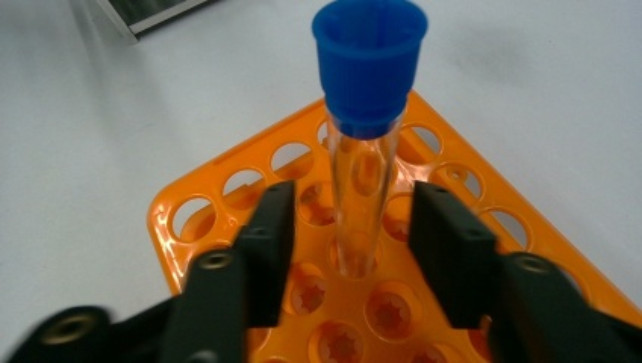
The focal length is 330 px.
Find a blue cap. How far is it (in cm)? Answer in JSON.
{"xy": [368, 32], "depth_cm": 4.8}
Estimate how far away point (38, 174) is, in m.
0.20
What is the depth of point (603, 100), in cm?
18.7
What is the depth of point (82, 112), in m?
0.22
